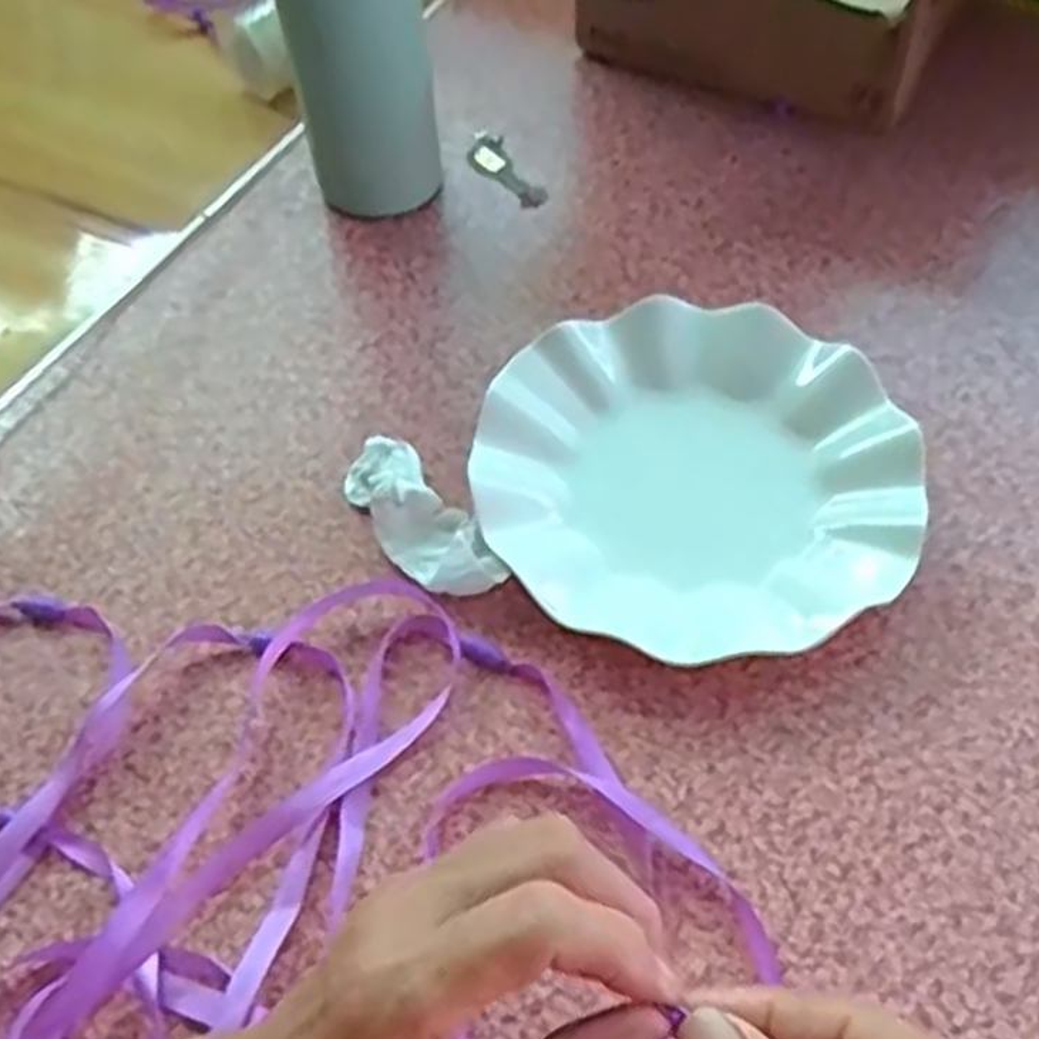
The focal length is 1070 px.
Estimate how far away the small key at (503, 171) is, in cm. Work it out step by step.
Opposite edges: (475, 135), (543, 203)
Real span ≈ 5.2 cm
Span in the image = √((543 - 475)² + (203 - 135)²) = 96 px
Distance = focal length × real span / span in the image = 1070 × 5.2 / 96 = 58.0 cm
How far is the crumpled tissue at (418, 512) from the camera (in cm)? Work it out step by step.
Opposite edges: (364, 442), (489, 590)
Real span ≈ 8.1 cm
Span in the image = √((489 - 364)² + (590 - 442)²) = 194 px
Distance = focal length × real span / span in the image = 1070 × 8.1 / 194 = 44.7 cm
